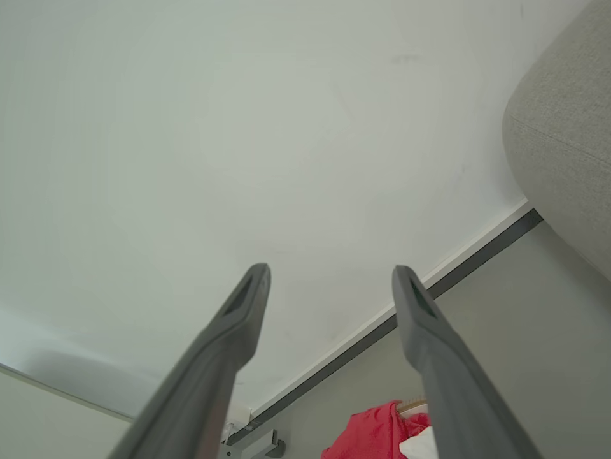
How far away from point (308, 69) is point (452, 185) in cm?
33.4

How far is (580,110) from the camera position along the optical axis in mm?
259

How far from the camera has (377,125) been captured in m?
0.54

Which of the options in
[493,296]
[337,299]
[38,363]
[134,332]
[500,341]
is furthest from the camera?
[38,363]

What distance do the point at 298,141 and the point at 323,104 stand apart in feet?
0.24

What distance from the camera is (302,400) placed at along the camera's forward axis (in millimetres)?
934

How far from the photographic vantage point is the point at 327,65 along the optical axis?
50.5 cm

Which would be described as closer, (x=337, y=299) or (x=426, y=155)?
(x=426, y=155)

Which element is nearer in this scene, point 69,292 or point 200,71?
point 200,71

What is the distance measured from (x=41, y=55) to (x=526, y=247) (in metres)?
0.93

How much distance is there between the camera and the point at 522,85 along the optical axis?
36.7 cm

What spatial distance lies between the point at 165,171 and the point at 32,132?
237 mm

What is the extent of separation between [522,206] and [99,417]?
111.7 centimetres

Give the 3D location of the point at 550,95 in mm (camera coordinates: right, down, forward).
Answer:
(253, -140, 302)

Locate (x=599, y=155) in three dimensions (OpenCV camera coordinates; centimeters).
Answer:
(24.3, -6.2, 23.3)

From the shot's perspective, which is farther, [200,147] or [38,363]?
[38,363]

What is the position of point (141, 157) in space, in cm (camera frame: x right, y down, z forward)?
(-29.7, -12.9, 60.4)

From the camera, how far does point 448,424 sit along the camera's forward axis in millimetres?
59

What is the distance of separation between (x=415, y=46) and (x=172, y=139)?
1.422 feet

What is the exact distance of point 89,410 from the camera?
0.78 m

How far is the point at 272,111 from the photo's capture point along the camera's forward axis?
1.792 ft

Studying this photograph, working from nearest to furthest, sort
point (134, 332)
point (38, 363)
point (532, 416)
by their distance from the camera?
point (532, 416) → point (134, 332) → point (38, 363)

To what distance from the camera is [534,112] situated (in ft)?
1.05
